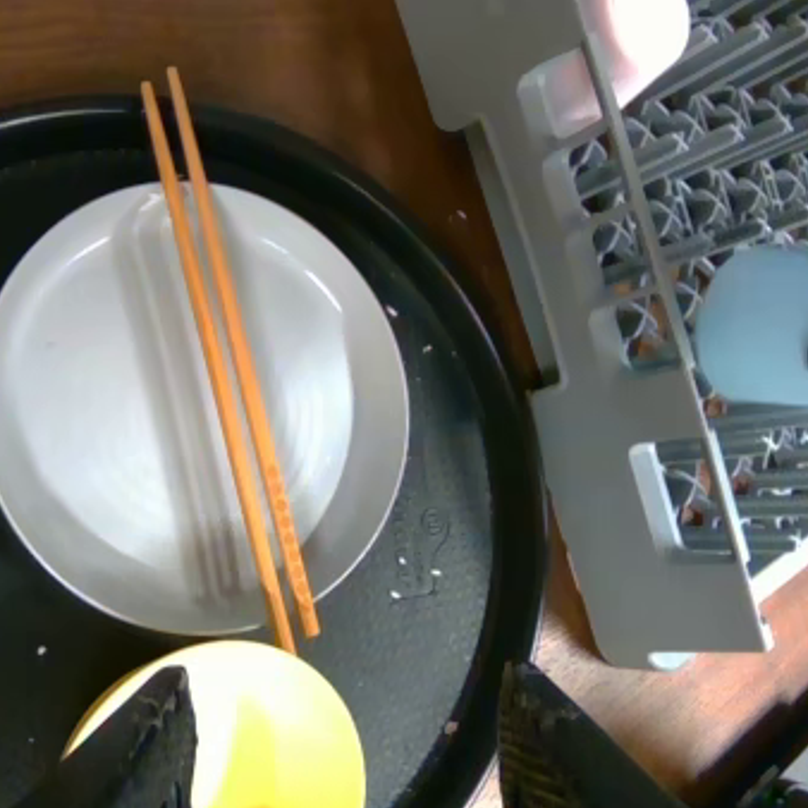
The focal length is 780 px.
[request] What vertical jog, in the gripper's frame, puts the fingertips in line with the yellow bowl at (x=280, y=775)? Answer in a sentence.
[reply] The up/down offset of the yellow bowl from the tool axis, in the gripper frame, is 21 centimeters down.
[request] Is the gripper going to be short of the yellow bowl even after moving 7 centimeters in the direction it points? Return a boolean.
[reply] true
[request] Left of the end effector or right of it, where's the yellow bowl? Answer in a sentence.
[reply] To grasp the yellow bowl, the jaws have to slide left.
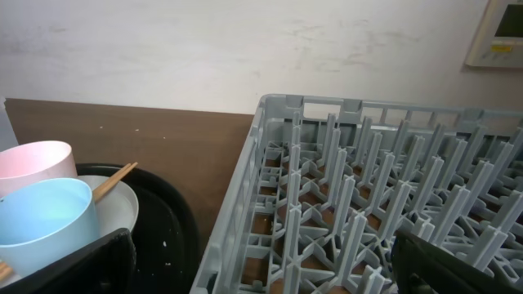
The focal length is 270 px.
[request] Is the gripper going to be short of the small pink cup even after moving 30 centimeters in the direction it points? Return a boolean.
[reply] false
[request] Left of the end effector or right of it, where's the small pink cup? Answer in a sentence.
[reply] To grasp the small pink cup, the jaws have to slide left.
